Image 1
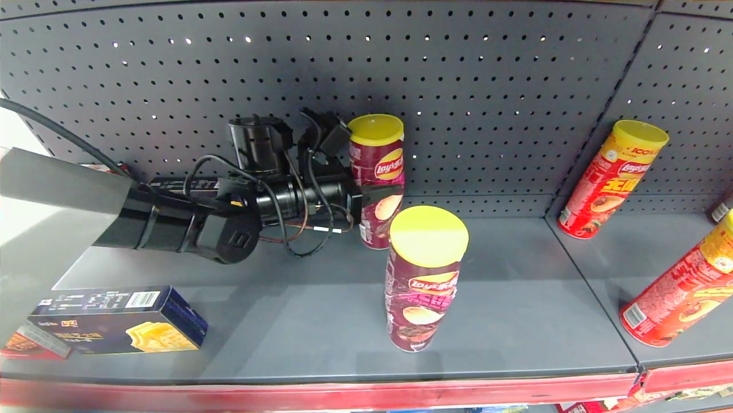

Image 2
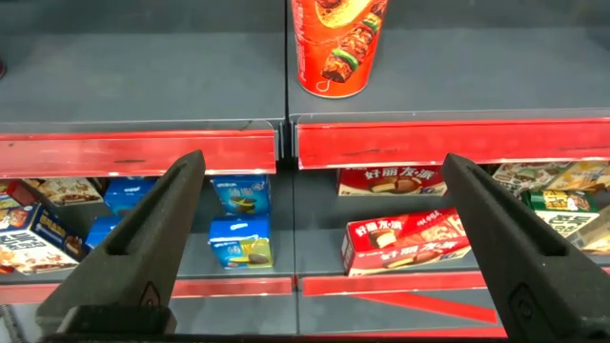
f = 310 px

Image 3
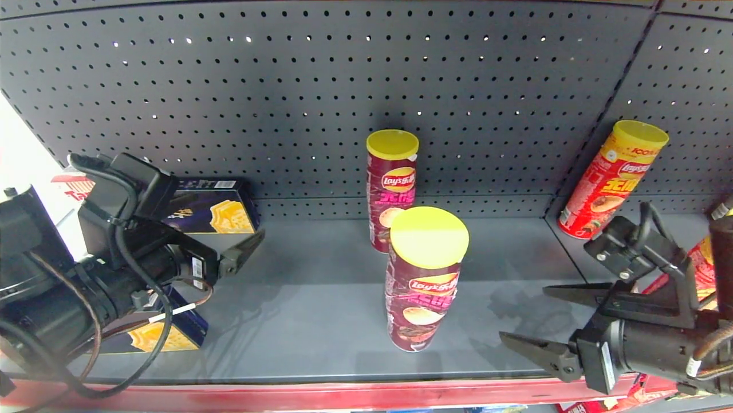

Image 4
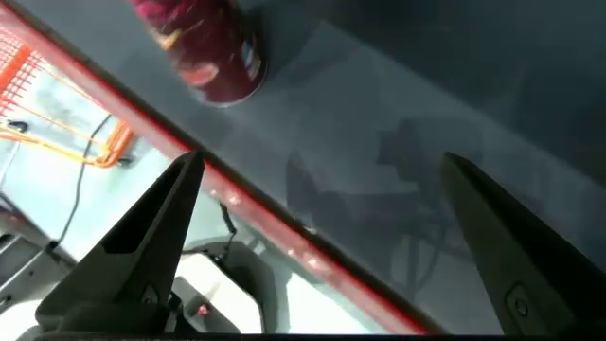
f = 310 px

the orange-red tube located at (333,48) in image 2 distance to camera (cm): 25
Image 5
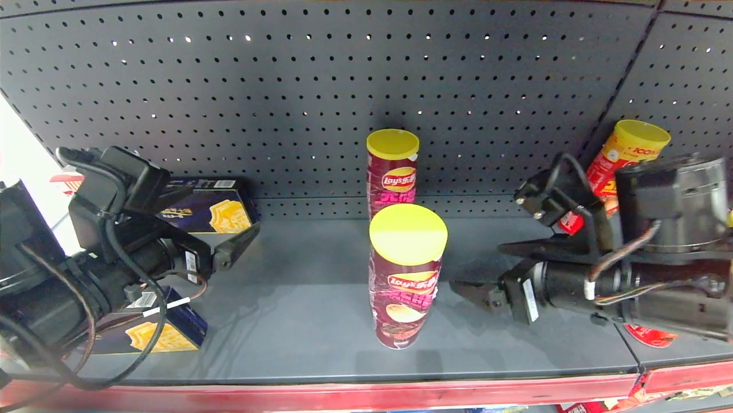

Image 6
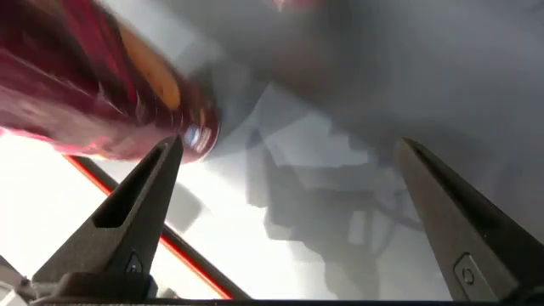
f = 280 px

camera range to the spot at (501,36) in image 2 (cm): 34
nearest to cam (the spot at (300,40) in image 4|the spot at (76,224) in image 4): spot at (300,40) in image 4
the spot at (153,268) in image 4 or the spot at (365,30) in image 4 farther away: spot at (365,30) in image 4
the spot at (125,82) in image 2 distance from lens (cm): 29
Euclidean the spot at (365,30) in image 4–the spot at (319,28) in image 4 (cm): 4
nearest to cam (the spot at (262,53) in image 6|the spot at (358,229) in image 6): spot at (358,229) in image 6
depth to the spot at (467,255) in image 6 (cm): 8
